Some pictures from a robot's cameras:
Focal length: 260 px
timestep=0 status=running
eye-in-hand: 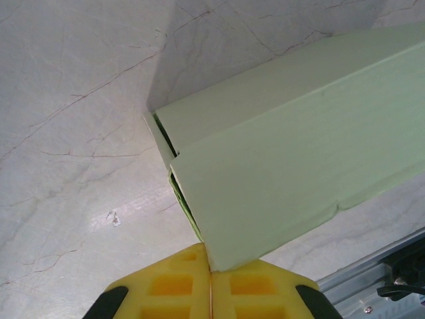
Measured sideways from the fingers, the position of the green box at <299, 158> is 3.0 centimetres to the right.
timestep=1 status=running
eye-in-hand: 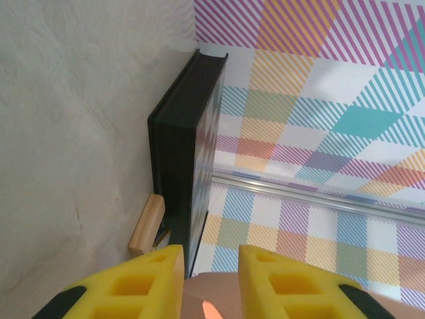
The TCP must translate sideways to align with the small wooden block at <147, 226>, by 5.9 centimetres to the left.
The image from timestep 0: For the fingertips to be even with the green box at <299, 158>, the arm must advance 1.1 centimetres.
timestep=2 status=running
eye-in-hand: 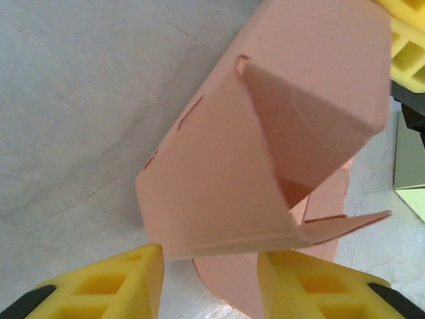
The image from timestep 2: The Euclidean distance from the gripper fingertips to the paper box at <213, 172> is 3.6 centimetres.
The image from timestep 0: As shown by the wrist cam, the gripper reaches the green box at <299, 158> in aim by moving up.
